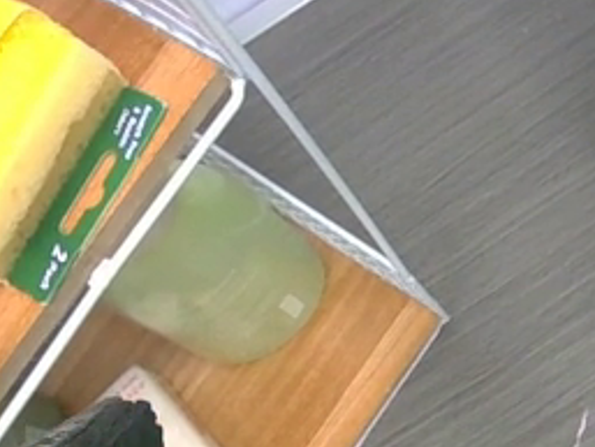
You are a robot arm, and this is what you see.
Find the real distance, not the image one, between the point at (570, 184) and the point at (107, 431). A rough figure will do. about 41 centimeters
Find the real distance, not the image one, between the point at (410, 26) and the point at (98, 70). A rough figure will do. about 35 centimeters
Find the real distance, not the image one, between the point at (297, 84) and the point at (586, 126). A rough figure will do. about 19 centimeters
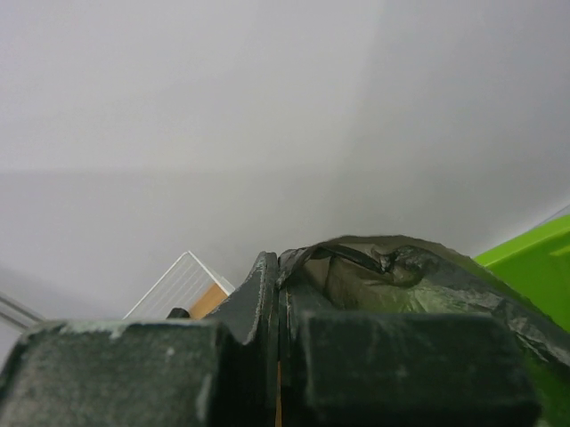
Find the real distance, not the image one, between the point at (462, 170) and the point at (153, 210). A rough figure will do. about 59 centimeters
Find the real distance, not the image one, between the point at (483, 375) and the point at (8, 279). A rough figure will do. about 83 centimeters
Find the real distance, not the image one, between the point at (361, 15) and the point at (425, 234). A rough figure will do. about 44 centimeters
